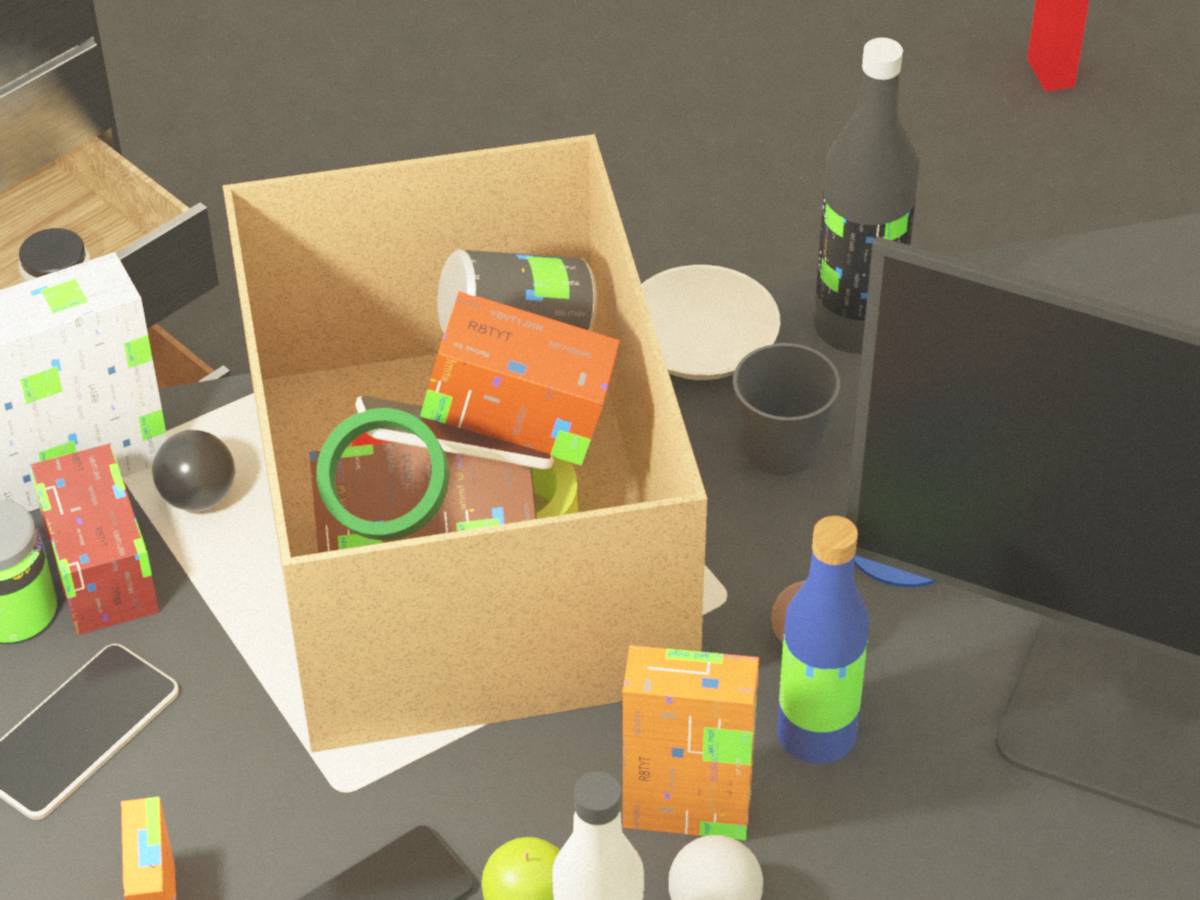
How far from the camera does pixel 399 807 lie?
6.333 ft

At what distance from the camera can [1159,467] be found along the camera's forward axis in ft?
5.86

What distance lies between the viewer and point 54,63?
2.99 m

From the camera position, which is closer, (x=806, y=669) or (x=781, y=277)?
(x=806, y=669)

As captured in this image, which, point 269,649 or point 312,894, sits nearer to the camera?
point 312,894

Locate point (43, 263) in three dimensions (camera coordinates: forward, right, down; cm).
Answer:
(299.4, -63.9, -21.4)

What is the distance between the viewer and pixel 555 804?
193.1 cm

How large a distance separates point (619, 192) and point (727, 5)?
451 millimetres

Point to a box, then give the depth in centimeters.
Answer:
(94,538), 200.9 centimeters

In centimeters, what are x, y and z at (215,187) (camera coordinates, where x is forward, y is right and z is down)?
(366.4, -54.0, -36.9)

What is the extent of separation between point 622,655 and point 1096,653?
1.216 feet

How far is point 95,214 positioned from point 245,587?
1.25 m

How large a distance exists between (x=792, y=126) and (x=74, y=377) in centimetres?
187.5

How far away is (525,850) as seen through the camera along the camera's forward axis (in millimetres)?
1834

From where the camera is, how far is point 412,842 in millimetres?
1900

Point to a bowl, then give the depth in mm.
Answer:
(709, 319), 2269 mm

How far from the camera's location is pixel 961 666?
201.6 cm

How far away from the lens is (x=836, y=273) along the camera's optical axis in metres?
2.19

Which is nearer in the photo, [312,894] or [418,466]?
[312,894]
